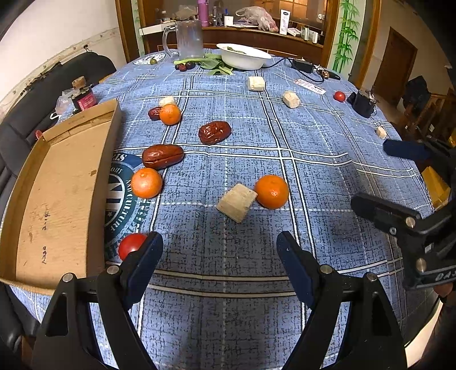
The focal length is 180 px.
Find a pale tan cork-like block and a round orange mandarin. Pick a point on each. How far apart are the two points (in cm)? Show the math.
Pale tan cork-like block: pixel (236, 202), depth ≈ 14.4 cm
Round orange mandarin: pixel (271, 191), depth ≈ 15.6 cm
Difference in the image plane ≈ 3.4 cm
Depth difference = 15.6 − 14.4 = 1.2 cm
Total distance = √(difference in the image plane² + depth difference²) = √(3.4² + 1.2²) = 3.6 cm
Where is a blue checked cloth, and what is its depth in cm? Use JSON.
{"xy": [328, 171], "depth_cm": 19.9}
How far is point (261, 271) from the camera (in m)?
0.136
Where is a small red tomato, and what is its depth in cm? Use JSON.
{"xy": [130, 246], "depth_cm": 12.3}
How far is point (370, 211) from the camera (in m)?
0.081
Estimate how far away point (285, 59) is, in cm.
49.4
